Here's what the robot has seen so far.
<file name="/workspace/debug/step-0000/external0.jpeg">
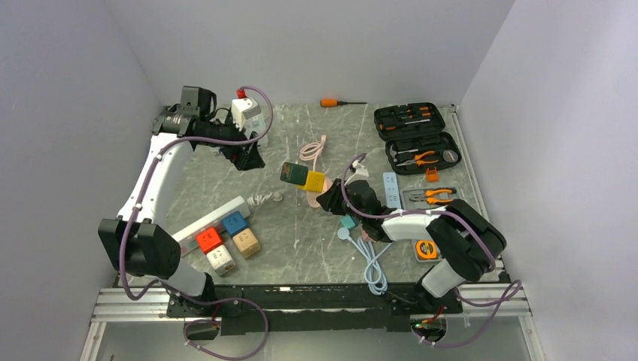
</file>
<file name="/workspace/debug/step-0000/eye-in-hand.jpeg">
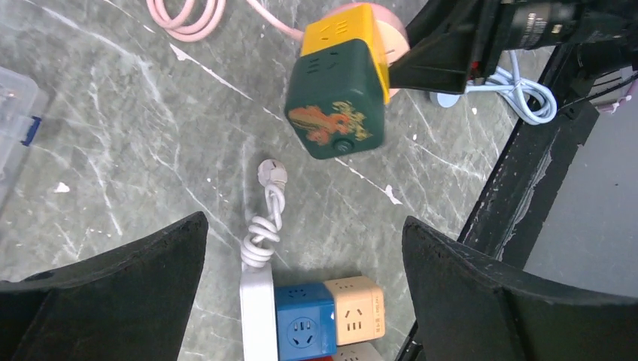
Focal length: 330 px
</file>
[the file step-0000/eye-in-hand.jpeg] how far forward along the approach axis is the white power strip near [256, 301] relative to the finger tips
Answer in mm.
19 millimetres
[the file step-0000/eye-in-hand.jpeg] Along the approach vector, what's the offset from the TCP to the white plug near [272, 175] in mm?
132 millimetres
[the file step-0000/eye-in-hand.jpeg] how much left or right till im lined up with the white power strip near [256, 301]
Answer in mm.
49 millimetres left
